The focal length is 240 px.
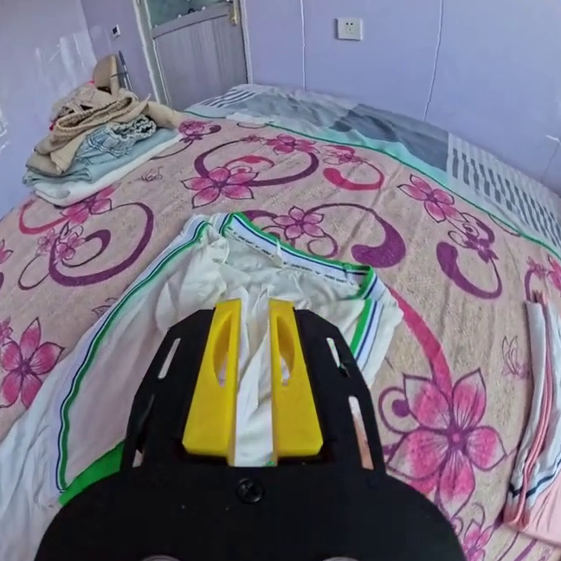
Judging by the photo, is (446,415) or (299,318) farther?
(446,415)

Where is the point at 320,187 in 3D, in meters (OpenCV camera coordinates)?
(0.069, -0.156, 0.395)

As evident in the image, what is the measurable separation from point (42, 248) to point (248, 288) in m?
0.417

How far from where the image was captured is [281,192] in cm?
38.0

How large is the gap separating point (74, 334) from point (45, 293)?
117 millimetres

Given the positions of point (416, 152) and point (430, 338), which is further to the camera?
point (416, 152)

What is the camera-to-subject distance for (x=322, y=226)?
1.073 ft

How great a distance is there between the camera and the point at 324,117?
2.288 feet

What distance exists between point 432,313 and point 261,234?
0.760ft

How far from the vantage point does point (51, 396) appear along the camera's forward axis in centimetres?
16.4

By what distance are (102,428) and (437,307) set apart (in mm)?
380

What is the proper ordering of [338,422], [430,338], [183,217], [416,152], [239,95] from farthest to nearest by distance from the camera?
1. [239,95]
2. [416,152]
3. [183,217]
4. [430,338]
5. [338,422]

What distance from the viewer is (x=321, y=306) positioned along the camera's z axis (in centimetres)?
23.6

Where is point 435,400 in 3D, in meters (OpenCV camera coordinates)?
(0.158, 0.114, 0.199)

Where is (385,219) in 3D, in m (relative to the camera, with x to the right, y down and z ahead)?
(0.160, -0.093, 0.350)

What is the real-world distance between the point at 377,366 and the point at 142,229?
362 millimetres

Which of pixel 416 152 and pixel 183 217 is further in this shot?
pixel 416 152

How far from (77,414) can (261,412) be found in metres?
0.182

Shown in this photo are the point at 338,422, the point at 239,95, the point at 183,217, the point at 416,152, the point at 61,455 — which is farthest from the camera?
the point at 239,95

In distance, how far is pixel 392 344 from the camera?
0.771ft

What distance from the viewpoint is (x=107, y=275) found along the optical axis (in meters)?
0.280

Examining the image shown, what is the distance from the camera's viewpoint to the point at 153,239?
32.0 cm

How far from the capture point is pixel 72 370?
18.6 cm
